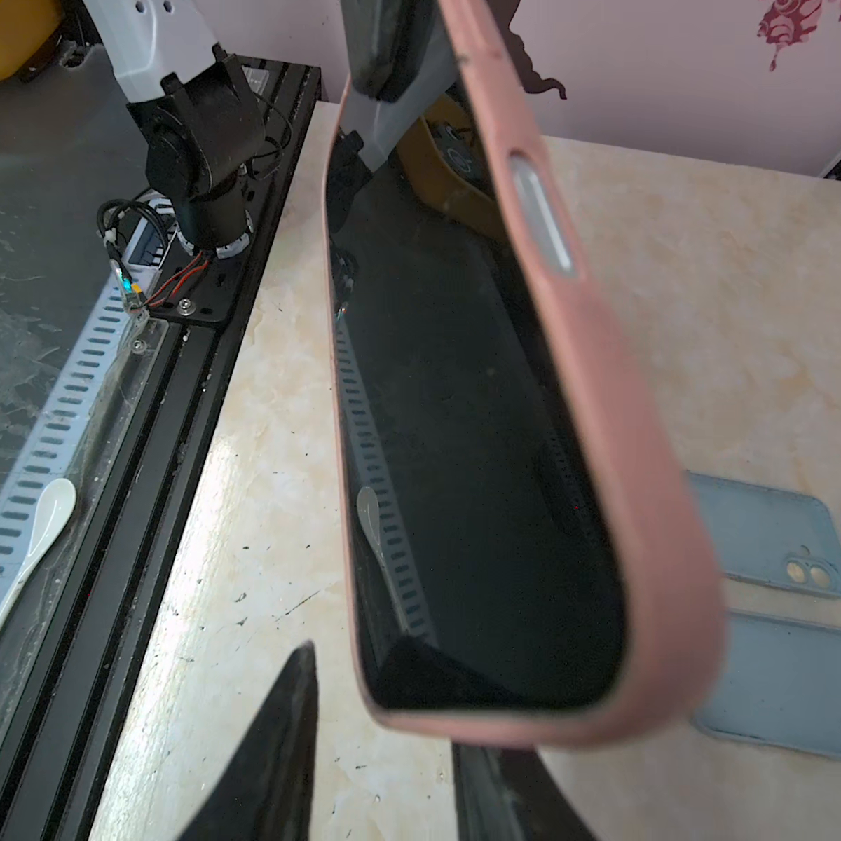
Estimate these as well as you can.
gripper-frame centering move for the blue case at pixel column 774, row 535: Right 31.0 cm / down 16.5 cm.
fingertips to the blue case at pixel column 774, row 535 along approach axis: 21.6 cm.
